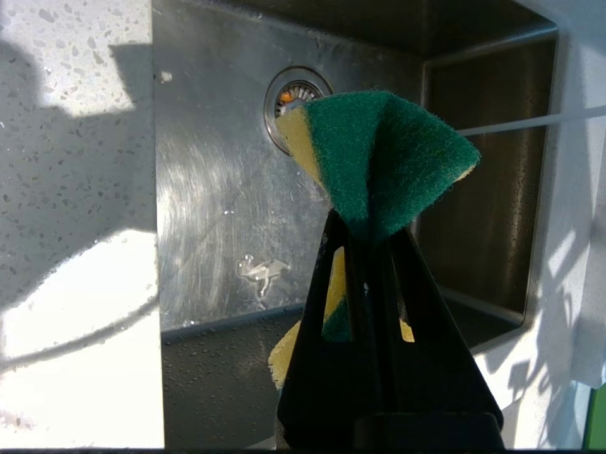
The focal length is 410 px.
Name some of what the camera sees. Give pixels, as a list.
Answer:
- green-and-yellow sponge (384, 164)

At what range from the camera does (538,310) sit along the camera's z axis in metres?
0.53

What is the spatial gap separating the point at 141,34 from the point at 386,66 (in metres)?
0.47

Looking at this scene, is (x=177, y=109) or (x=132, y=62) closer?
(x=132, y=62)

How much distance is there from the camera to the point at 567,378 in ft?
2.11

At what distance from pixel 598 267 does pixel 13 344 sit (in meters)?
0.75

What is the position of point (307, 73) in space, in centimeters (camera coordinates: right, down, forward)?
(0.6, -20.0, 53.8)

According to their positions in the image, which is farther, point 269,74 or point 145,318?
point 269,74

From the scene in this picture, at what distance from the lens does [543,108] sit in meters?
0.51

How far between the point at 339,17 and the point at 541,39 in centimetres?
25.8

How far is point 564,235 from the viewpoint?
547mm

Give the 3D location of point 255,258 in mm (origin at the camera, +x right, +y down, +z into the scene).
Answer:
(-59, 41, 527)

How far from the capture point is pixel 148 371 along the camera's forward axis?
0.24m

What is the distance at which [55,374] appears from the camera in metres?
0.21

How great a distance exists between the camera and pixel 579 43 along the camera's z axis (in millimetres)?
504

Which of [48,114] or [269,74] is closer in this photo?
[48,114]

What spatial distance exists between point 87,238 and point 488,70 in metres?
0.56

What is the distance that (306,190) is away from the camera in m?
0.57
